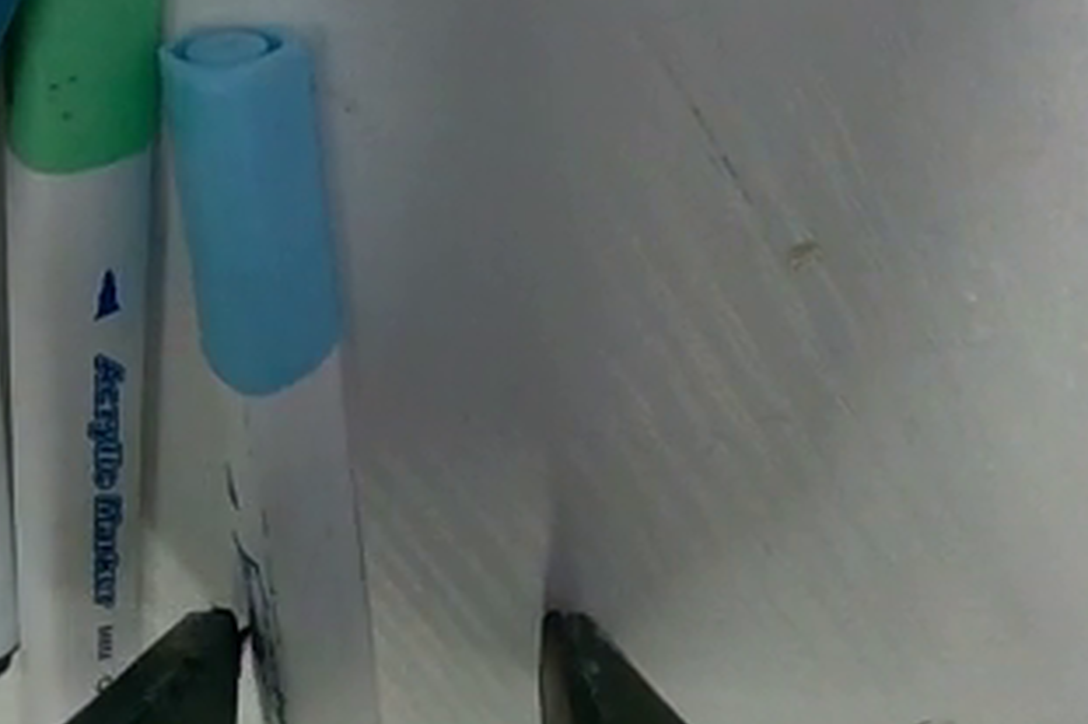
Operator: What gripper opening do I need for the light-blue cap near <239, 82> in metres? Answer in JSON.
Robot: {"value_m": 0.012}
Operator: Whats the length of the light-blue cap near <239, 82>
[metres] Answer in JSON.
Robot: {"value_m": 0.032}
